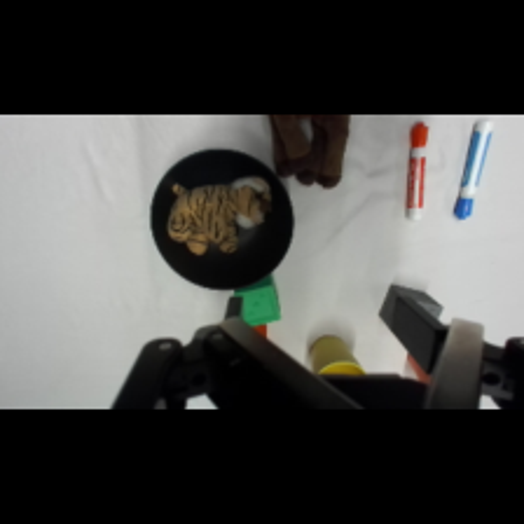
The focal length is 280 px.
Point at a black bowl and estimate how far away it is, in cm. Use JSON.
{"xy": [263, 249], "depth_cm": 40.2}
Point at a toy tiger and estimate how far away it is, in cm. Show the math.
Position in the image: (200, 216)
Edges: (168, 220), (264, 213)
Apparent span = √((264 - 168)² + (220 - 213)²) = 96 px
True span ≈ 11.7 cm
Distance = focal length · true span / apparent span = 280 · 11.7 / 96 = 34.1 cm
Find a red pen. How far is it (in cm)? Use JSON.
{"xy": [419, 134], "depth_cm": 36.8}
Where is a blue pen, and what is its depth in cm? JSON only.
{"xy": [483, 134], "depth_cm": 37.0}
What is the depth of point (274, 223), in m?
0.387
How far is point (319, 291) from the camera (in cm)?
44.7
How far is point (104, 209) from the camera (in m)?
0.403
